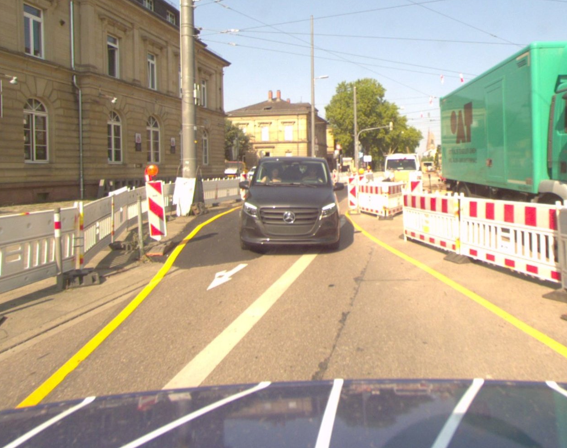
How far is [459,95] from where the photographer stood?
9897 millimetres

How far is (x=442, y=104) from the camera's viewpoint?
11.7m

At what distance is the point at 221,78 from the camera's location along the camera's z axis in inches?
1338

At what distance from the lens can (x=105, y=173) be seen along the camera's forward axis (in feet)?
70.0

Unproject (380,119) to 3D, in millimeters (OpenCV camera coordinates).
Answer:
(17184, -17805, 67673)

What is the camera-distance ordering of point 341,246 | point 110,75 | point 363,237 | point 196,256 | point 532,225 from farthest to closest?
point 110,75
point 363,237
point 341,246
point 196,256
point 532,225

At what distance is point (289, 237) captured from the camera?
7.46 meters

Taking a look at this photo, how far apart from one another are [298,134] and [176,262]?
180 ft

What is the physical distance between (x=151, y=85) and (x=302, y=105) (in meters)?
43.3

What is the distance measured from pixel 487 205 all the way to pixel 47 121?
18231 mm

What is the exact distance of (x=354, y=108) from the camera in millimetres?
66384

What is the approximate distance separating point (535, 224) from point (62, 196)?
1945 centimetres

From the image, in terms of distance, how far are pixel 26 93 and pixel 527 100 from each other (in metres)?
18.3

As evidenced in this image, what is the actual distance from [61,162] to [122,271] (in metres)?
14.2

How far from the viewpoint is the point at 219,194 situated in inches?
678

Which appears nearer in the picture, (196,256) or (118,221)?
(196,256)

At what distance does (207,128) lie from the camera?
3182 centimetres

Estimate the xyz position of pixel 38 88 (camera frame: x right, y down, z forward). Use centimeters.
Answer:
(-981, -566, 1803)

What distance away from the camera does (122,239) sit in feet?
34.2

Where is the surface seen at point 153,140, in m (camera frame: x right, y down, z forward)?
(-7.38, -5.01, 25.22)

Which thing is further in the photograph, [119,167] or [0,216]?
[119,167]

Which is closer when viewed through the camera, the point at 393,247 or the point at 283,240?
the point at 283,240

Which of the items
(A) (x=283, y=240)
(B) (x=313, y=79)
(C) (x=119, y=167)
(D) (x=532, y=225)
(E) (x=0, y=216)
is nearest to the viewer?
(D) (x=532, y=225)
